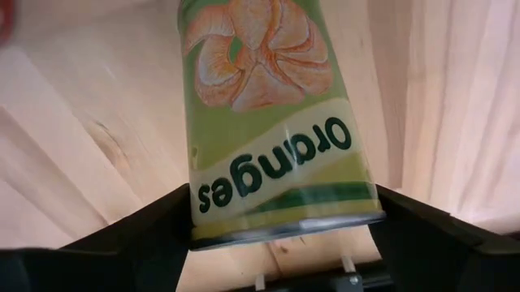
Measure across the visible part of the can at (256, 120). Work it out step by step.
Physical size ≈ 5.7 cm
Endpoints: (186, 125), (353, 114)
Apparent size = √((353 − 186)² + (125 − 114)²) = 167 px
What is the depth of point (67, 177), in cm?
21.6
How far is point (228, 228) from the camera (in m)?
0.074
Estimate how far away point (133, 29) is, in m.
0.153
